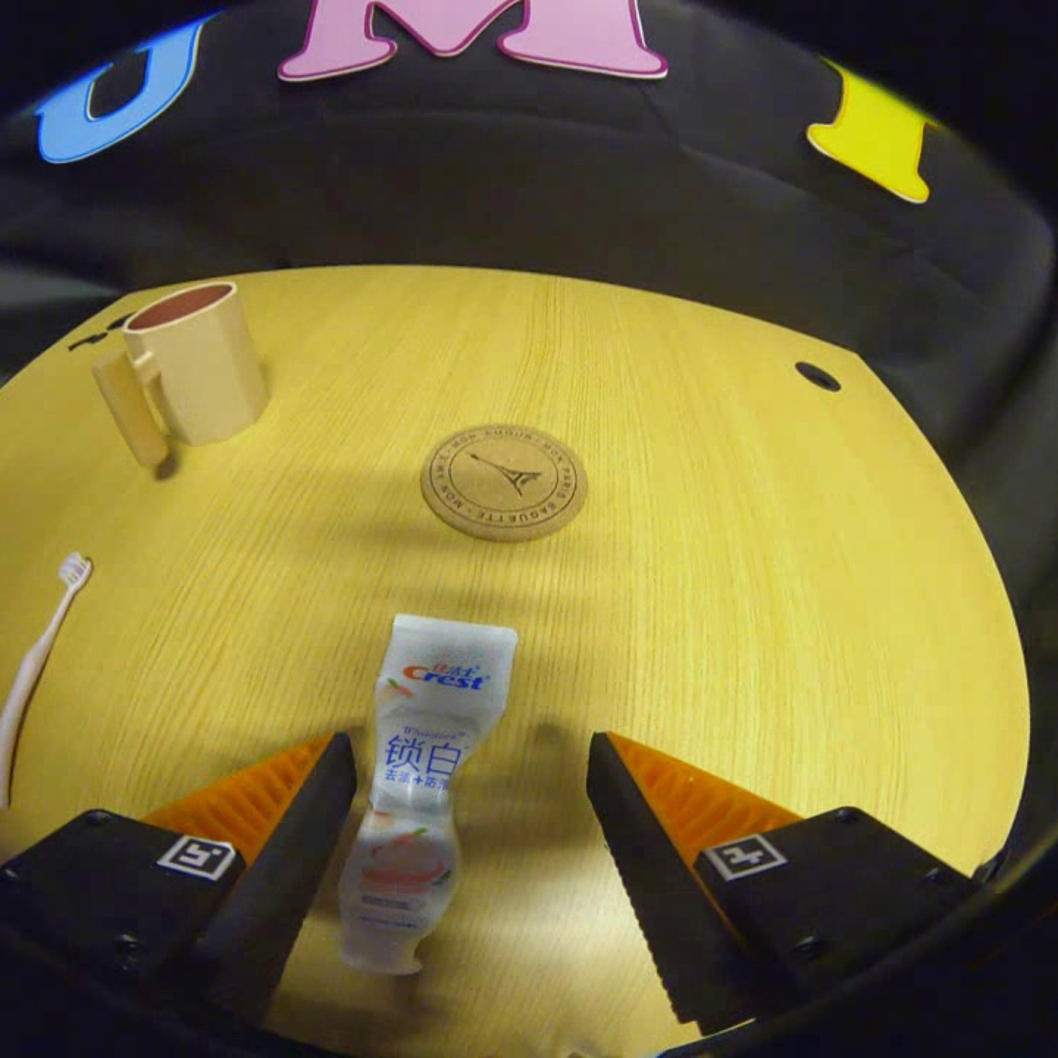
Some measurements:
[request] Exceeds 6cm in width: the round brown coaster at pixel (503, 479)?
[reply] yes
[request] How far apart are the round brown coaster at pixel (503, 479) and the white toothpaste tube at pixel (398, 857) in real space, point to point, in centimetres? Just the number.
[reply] 21.5
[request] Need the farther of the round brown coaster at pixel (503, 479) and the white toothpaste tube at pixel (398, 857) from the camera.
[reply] round brown coaster
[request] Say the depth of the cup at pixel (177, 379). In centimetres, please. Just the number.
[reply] 22.5
